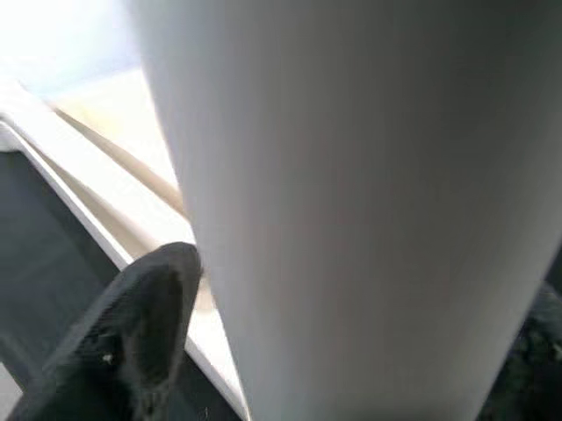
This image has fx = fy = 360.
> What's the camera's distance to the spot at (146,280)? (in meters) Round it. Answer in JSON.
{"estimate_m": 0.07}
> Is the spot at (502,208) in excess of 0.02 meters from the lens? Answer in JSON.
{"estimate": true}
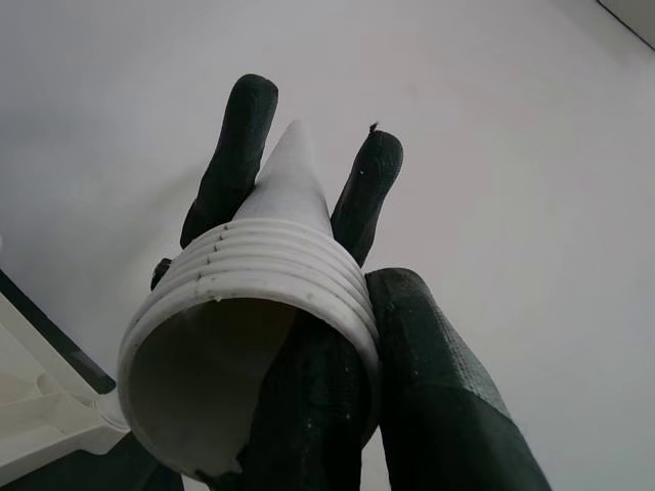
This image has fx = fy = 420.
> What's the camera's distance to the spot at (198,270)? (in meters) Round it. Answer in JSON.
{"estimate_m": 0.06}
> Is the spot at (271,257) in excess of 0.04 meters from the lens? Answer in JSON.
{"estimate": true}
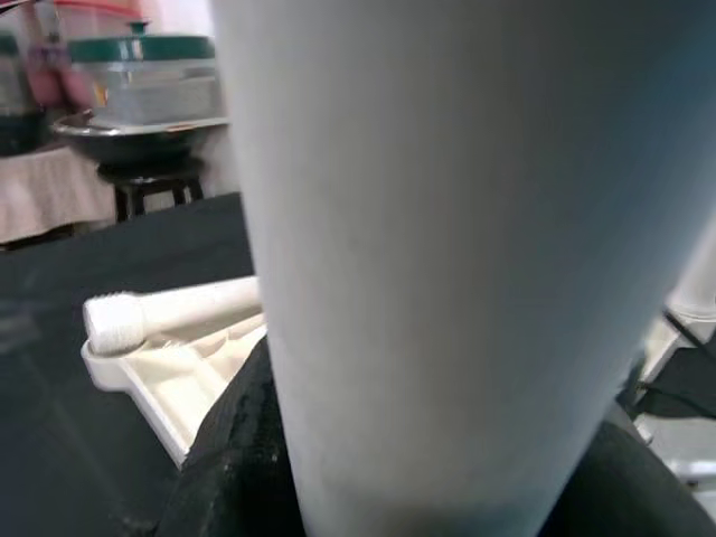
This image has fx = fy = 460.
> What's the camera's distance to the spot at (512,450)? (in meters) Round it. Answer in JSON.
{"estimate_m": 0.06}
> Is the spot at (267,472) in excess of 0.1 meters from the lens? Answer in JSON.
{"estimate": false}
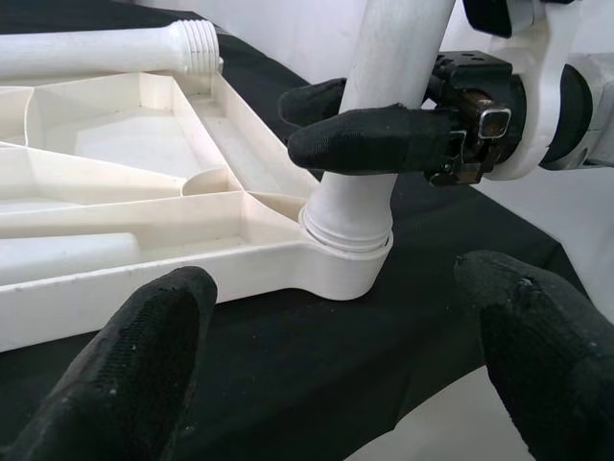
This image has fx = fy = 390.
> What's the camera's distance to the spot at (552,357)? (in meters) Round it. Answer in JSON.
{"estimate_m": 0.07}
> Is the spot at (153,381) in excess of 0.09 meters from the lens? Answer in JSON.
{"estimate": false}
